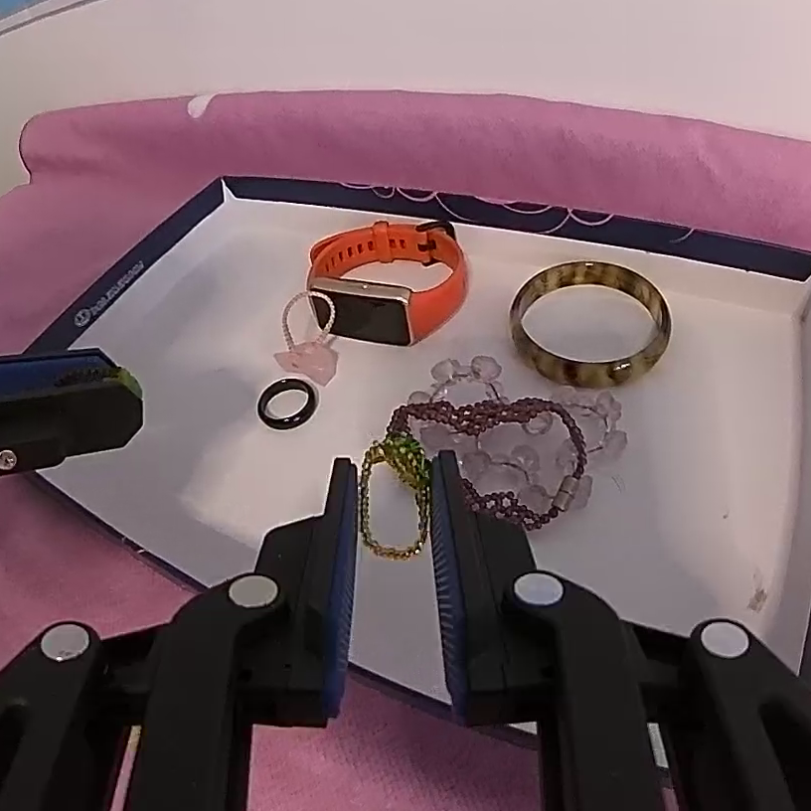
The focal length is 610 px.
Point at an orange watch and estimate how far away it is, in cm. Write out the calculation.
Location: (372, 313)
Edge pixels: (308, 281), (467, 284)
Size in pixels = sqrt((467 - 308)^2 + (284 - 281)^2) = 159 px
Real size ≈ 6.2 cm
Distance from the camera = focal length * real size / size in pixels = 610 * 6.2 / 159 = 23.8 cm
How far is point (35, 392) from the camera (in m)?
0.13
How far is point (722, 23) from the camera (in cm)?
22.4
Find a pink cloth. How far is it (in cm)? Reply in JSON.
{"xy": [394, 802], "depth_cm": 11.7}
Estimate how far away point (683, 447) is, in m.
0.18
